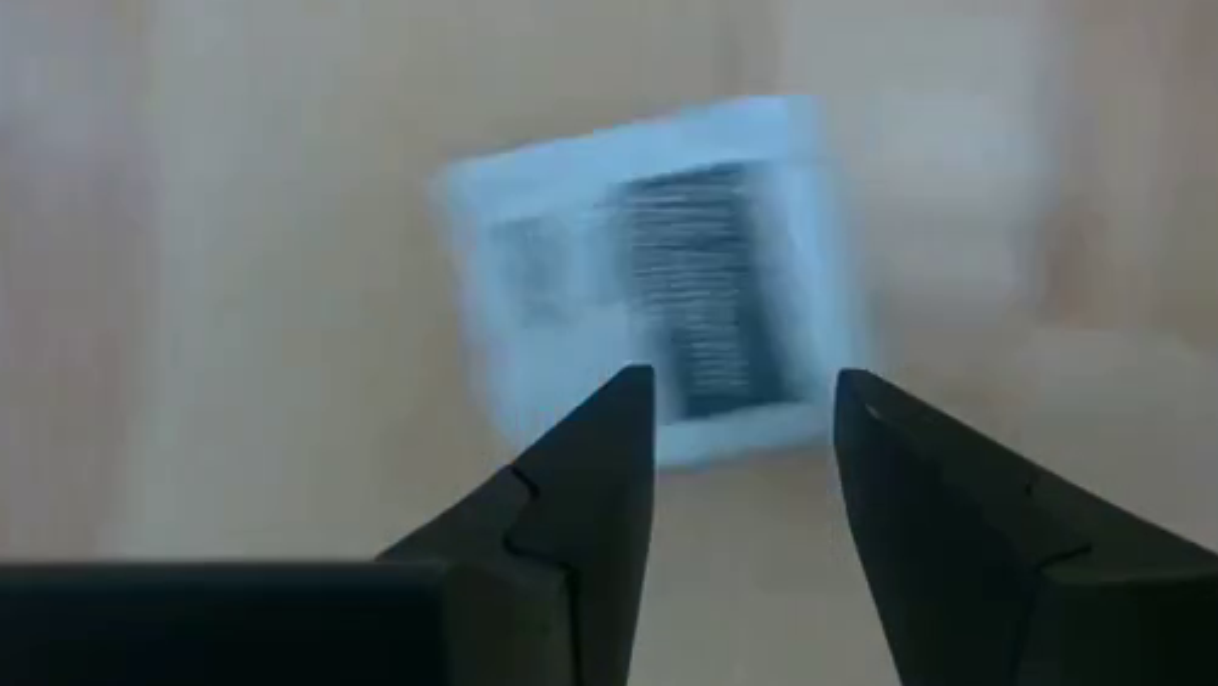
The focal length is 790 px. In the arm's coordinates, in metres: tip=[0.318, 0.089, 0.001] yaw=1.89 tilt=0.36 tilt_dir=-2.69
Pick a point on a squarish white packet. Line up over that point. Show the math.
Squarish white packet: pixel (652, 278)
Where the gripper would land: (749, 390)
Gap right in the image ≈ -0.015 m
Gap up in the image ≈ 0.016 m
Image right, in the arm's axes = (cos(yaw), sin(yaw)) = (cos(1.89), sin(1.89)) = (-0.314, 0.949)
Image up, in the arm's axes = (-sin(yaw), cos(yaw)) = (-0.949, -0.314)
Move = gap right × image right + gap up × image up = -0.015 × (-0.314, 0.949) + 0.016 × (-0.949, -0.314) = (-0.010, -0.019) m
Target = tip + move = (0.318, 0.089) + (-0.010, -0.019) = (0.308, 0.070) m
Distance to move = √((-0.010)² + (-0.019)²) = 0.021 m
Lined up before the move (within 0.02 m)? 0.021 ≥ 0.02, so no
